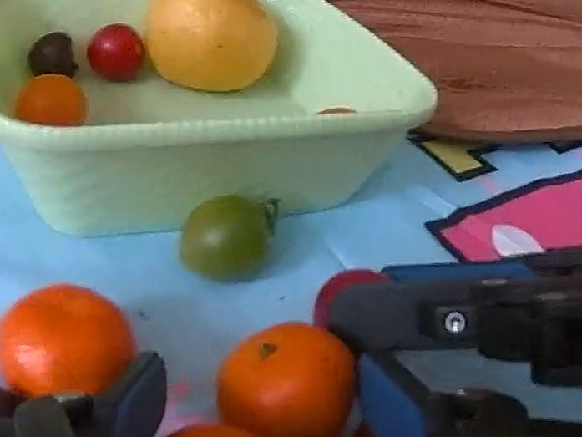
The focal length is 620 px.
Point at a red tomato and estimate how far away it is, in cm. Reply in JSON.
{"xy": [113, 48], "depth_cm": 28.8}
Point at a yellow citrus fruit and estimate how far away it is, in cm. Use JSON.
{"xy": [211, 38], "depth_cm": 27.2}
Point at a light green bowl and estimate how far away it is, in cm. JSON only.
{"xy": [155, 150], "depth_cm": 18.3}
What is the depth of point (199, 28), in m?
0.271
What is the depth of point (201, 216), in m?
0.200
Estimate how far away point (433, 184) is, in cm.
27.7
